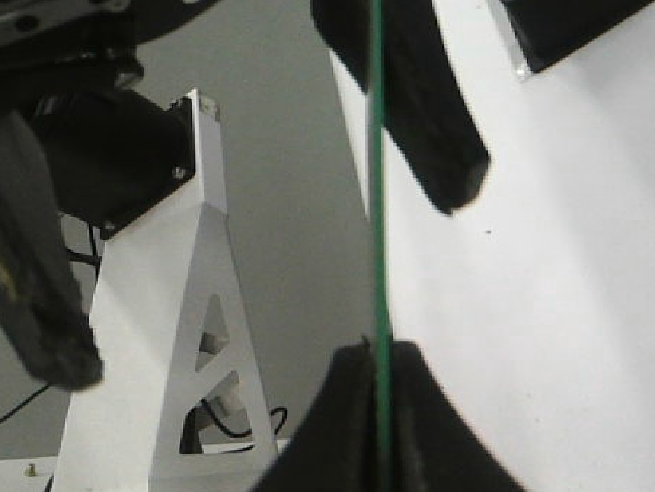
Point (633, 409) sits 23.9 cm from the camera.
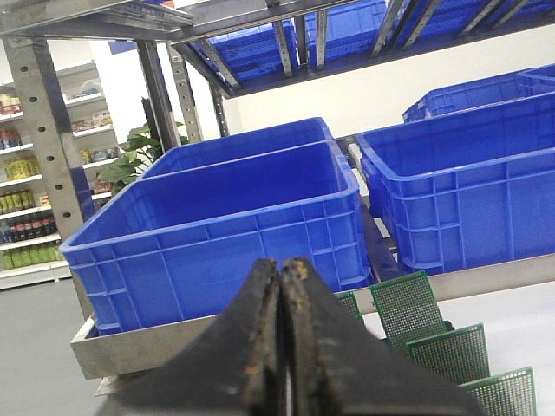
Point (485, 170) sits 54.8 cm from the camera.
